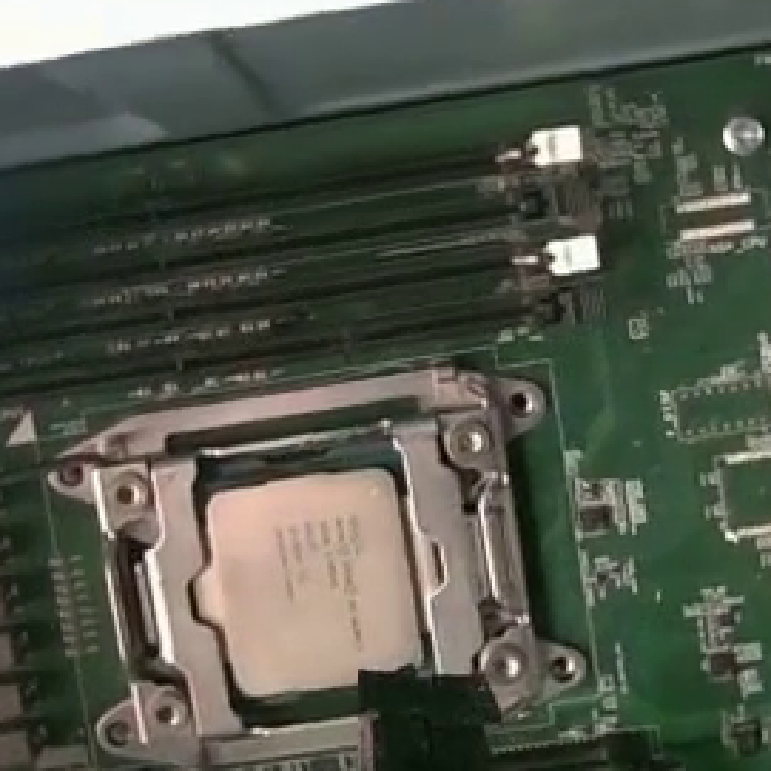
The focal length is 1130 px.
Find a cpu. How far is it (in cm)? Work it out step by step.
Location: (308, 587)
Edges: (194, 600), (410, 567)
Size in pixels = √((410 − 194)² + (600 − 567)²) = 219 px
Real size ≈ 4.5 cm
Depth = focal length × real size ÷ size in pixels = 1130 × 4.5 ÷ 219 = 23.2 cm
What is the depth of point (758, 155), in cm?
23.0
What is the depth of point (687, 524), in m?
0.234
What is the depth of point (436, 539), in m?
0.228
